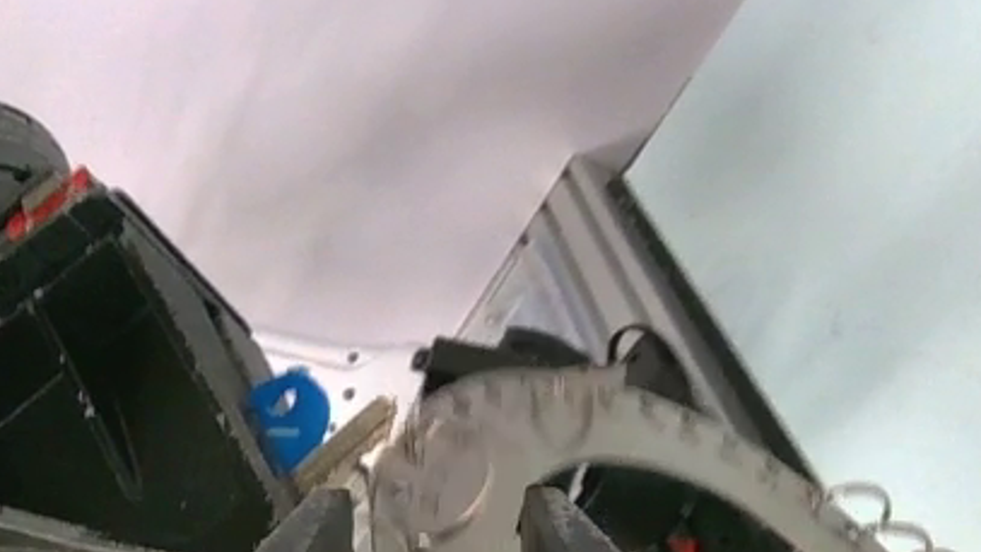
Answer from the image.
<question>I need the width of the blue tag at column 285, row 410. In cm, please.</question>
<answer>1.3 cm</answer>
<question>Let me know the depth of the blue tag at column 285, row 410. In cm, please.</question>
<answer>18.1 cm</answer>
